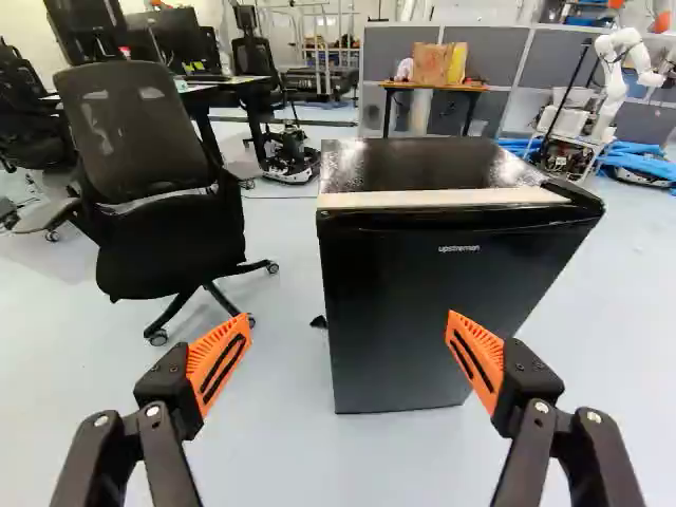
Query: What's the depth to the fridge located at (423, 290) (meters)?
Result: The fridge located at (423, 290) sits about 0.47 m away.
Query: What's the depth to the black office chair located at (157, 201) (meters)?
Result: 0.96 m.
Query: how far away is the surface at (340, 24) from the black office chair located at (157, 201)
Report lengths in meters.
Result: 5.54 m or so.
